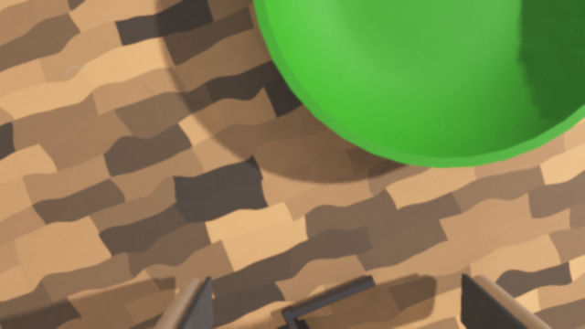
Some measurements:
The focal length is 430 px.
(1) Let me check the distance from the hex key at (324, 301) to point (313, 183).
Solution: 4.2 cm
(2) Measure the straight-line distance from point (160, 11) to point (131, 253).
Solution: 8.5 cm
(3) Based on this photo, what's the distance between point (377, 267) and point (536, 309)?
Solution: 6.0 cm
(4) In this picture, how far from the camera is the hex key at (324, 301)?
Solution: 15.2 cm
(5) What's the camera depth reading for point (536, 309)?
Solution: 15.6 cm
(6) What depth does the camera see point (313, 183) at?
Solution: 15.0 cm
